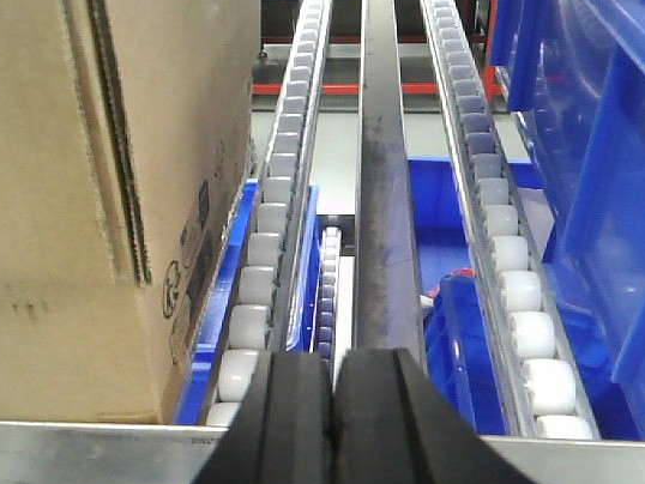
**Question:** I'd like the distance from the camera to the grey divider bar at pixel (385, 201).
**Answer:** The depth is 44.6 cm.

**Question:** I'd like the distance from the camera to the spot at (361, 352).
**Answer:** The depth is 10.6 cm.

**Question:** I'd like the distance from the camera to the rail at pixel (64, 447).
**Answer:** The depth is 27.9 cm.

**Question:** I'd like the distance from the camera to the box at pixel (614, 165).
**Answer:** The depth is 32.7 cm.

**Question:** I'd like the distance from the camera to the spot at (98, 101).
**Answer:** The depth is 18.3 cm.

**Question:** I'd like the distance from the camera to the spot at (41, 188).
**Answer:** The depth is 19.4 cm.

